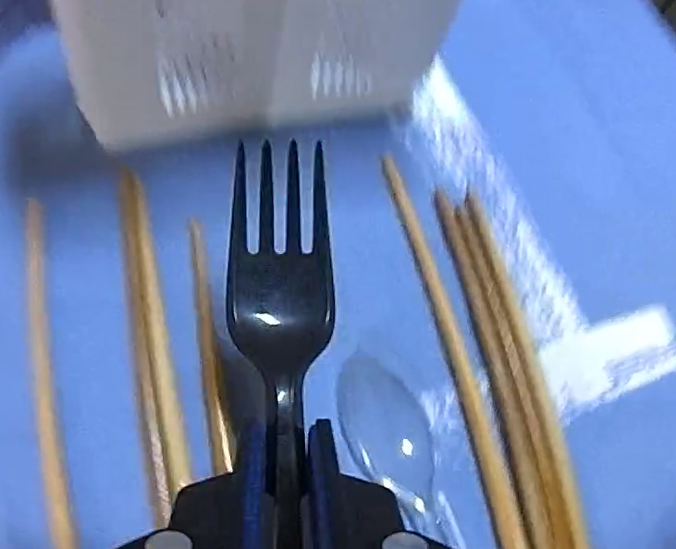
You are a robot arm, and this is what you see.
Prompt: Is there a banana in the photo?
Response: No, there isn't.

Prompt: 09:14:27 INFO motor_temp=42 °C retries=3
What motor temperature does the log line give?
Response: The log line gives a motor temperature of 42 °C.

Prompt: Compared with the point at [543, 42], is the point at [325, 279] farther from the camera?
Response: no

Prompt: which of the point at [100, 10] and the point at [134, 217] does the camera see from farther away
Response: the point at [134, 217]

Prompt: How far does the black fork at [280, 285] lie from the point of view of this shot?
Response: 13.7 centimetres

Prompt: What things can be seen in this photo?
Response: There is a black fork held in a gripper, a clear spoon, several thin wooden sticks that look like chopsticks, and a white container on a blue surface.

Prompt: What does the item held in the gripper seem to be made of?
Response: It seems to be made of shiny black plastic.

